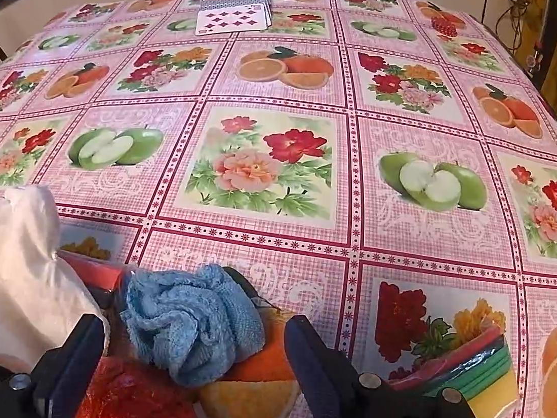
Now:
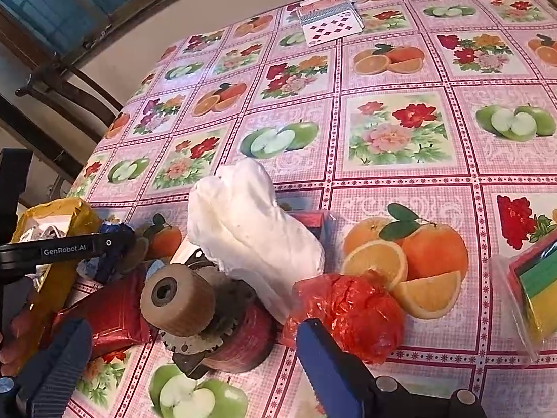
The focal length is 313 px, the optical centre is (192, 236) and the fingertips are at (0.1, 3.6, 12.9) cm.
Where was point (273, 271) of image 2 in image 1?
[45, 344]
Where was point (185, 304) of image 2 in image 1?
out of view
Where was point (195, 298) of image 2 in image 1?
out of view
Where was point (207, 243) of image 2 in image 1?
out of view
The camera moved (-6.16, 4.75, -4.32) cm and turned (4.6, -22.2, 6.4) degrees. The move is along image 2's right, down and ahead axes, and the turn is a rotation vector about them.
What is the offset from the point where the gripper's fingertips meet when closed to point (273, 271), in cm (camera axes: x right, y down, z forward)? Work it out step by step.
In image 1: (45, 344)
Lens distortion: too large to triangulate
Depth by eye ≈ 19.0 cm
Right of the camera ≈ 5.1 cm
Down from the camera ≈ 2.2 cm
From the fingertips = (right, down, depth) - fingertips = (5.1, 2.2, 19.0) - (0.1, 3.6, 12.9) = (5.0, -1.4, 6.1) cm
Between the fingers? no
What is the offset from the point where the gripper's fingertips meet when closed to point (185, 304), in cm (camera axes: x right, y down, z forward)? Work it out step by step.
In image 1: out of view, so can't triangulate
Depth by eye ≈ 13.7 cm
Right of the camera = (x - centre x) × depth / focal length = (185 - 192) × 13.7 / 313 = -0.3 cm
Down from the camera = (y - centre y) × depth / focal length = (304 - 236) × 13.7 / 313 = 3.0 cm
From the fingertips = (right, down, depth) - fingertips = (-0.3, 3.0, 13.7) - (0.1, 3.6, 12.9) = (-0.4, -0.6, 0.8) cm
Between the fingers? maybe
